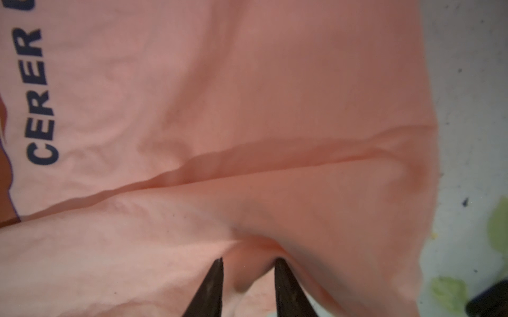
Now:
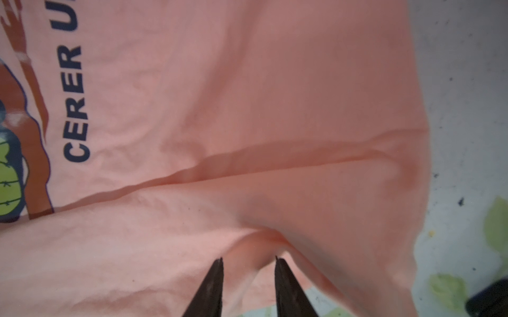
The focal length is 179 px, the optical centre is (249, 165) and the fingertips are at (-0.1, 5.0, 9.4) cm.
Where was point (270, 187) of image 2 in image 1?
[263, 190]
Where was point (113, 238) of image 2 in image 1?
[88, 249]
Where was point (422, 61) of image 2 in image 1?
[431, 50]
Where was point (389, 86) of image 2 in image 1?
[395, 78]
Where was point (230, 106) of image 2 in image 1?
[217, 100]
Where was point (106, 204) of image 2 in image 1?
[78, 211]
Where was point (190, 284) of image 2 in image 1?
[178, 295]
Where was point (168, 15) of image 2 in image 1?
out of view
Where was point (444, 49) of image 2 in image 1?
[454, 37]
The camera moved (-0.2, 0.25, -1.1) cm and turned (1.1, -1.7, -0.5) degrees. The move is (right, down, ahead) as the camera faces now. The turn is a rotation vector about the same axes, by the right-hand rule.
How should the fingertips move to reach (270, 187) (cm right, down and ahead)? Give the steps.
Match in image 1: (263, 190)
Lens distortion: small
Corrected for the turn = (263, 190) rotated by (-1.1, 1.7, 0.5) degrees = (268, 194)
Shift in y = 194 - 187 = 7 px, too small to triangulate
Depth ≈ 11.3 cm
Right of the camera = (x - centre x) * depth / focal length = (270 - 249) * 11.3 / 179 = 1.3 cm
Down from the camera = (y - centre y) * depth / focal length = (187 - 165) * 11.3 / 179 = 1.4 cm
From the fingertips = (right, down, depth) - fingertips = (1.3, 1.4, 11.3) - (-0.1, 5.0, 9.4) = (1.4, -3.6, 1.9) cm
Between the fingers? no
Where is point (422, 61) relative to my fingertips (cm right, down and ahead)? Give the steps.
Match in image 1: (431, 50)
Lens distortion: small
Corrected for the turn = (431, 50) rotated by (-1.1, 1.7, 0.5) degrees = (441, 53)
Shift in x = 441 - 422 = 19 px
Pixels from centre = 441 - 249 = 192 px
Depth = (focal length * move right - pixels from centre * move ahead) / shift = (179 * (-0.2) - 192 * (-1.1)) / 19 = (-35.8 - (-211.2)) / 19 = 175.4 / 19 = 9.2 cm
Right of the camera ≈ 8.9 cm
Down from the camera ≈ -5.1 cm
From the fingertips = (right, down, depth) - fingertips = (8.9, -5.1, 9.2) - (-0.1, 5.0, 9.4) = (9.0, -10.1, -0.2) cm
Between the fingers? no
